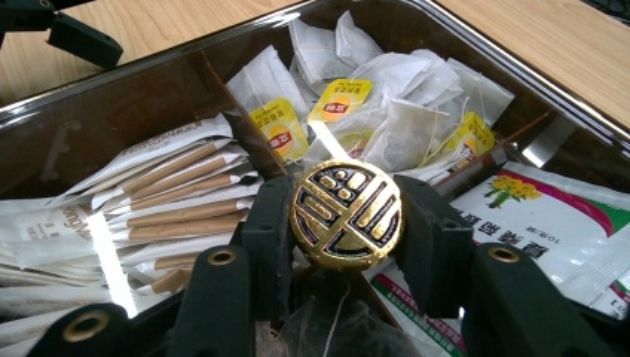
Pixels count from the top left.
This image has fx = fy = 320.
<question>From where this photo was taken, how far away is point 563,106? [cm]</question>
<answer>14.8 cm, roughly.</answer>
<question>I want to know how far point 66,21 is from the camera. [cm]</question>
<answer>That's 21.4 cm.</answer>
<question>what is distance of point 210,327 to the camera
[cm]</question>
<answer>Somewhere near 5.0 cm.</answer>
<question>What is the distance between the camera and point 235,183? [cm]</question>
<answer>I'd say 14.4 cm.</answer>
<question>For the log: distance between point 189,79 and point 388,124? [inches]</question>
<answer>Best guess: 4.2 in.</answer>
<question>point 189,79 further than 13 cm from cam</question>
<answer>yes</answer>
